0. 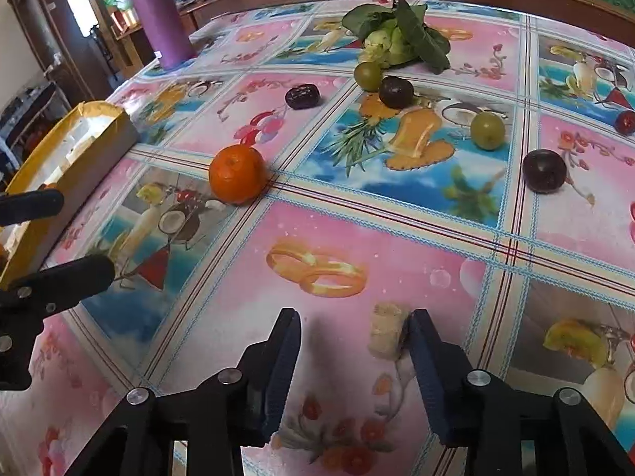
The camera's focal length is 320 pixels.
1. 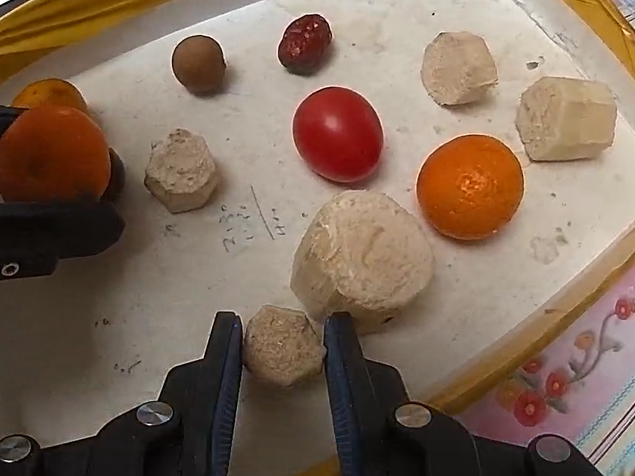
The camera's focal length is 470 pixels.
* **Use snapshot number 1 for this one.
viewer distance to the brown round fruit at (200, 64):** 16.9 centimetres
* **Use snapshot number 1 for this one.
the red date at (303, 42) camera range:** 17.8 centimetres
